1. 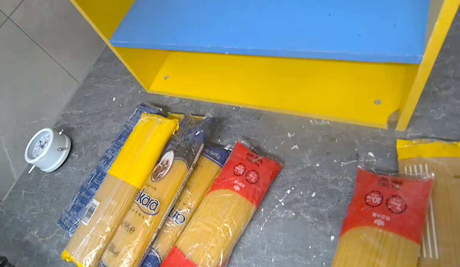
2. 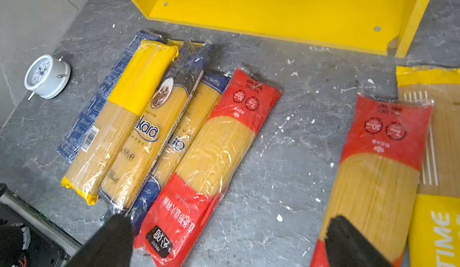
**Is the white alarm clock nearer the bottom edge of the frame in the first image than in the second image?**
yes

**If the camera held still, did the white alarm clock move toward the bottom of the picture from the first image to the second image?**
no

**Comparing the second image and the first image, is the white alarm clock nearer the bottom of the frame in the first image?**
yes

